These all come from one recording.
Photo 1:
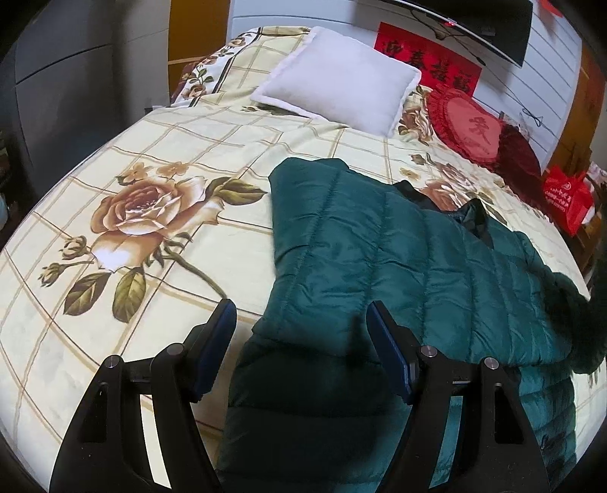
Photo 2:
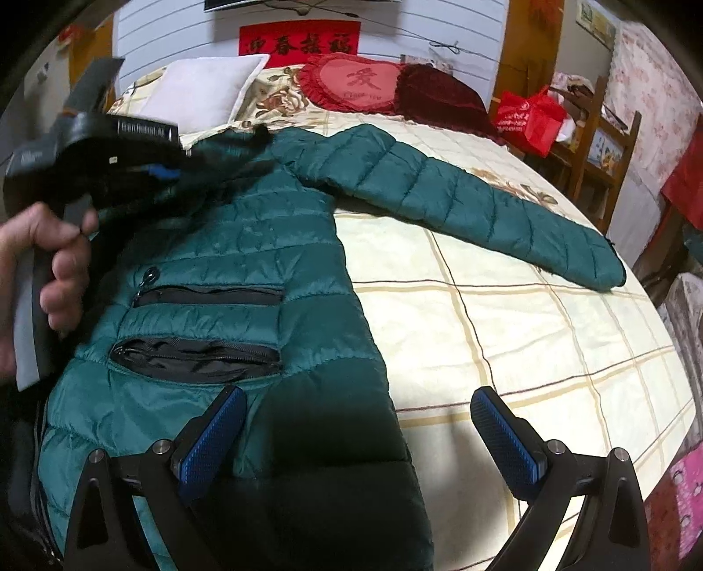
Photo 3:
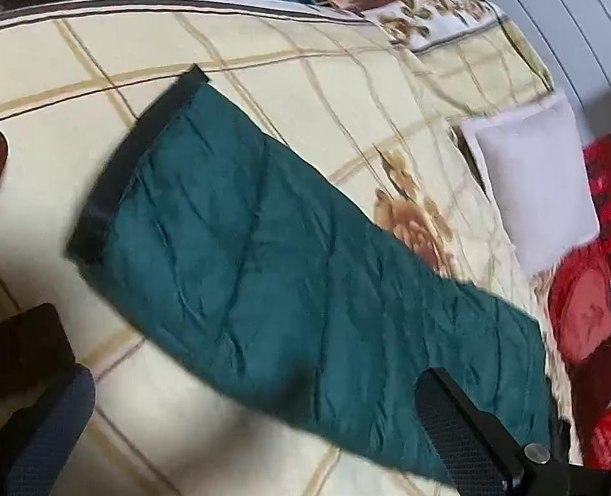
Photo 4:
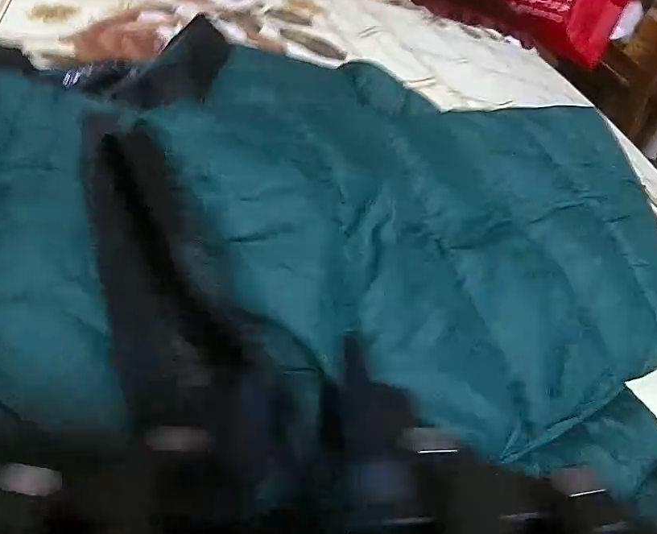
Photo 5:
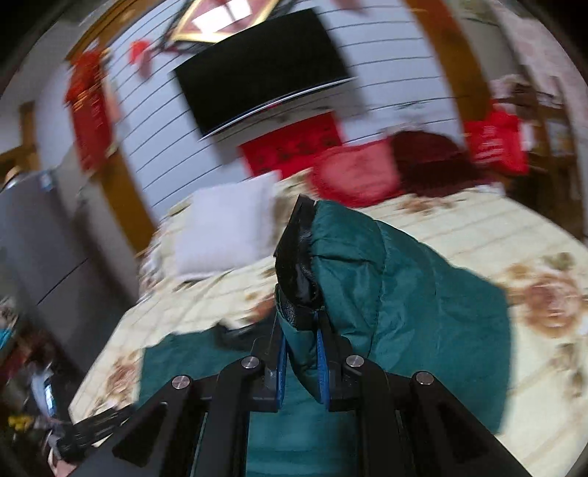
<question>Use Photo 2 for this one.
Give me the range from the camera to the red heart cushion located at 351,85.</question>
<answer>Approximately 74.3 centimetres</answer>
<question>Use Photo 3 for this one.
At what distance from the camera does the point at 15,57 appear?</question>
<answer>Approximately 12.4 centimetres</answer>
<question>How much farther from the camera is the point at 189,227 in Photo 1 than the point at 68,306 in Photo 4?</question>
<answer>10.6 centimetres</answer>
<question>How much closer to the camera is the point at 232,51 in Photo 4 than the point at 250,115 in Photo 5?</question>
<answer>50.8 centimetres</answer>
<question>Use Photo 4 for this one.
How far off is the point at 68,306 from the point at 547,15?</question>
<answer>Approximately 126.5 centimetres</answer>
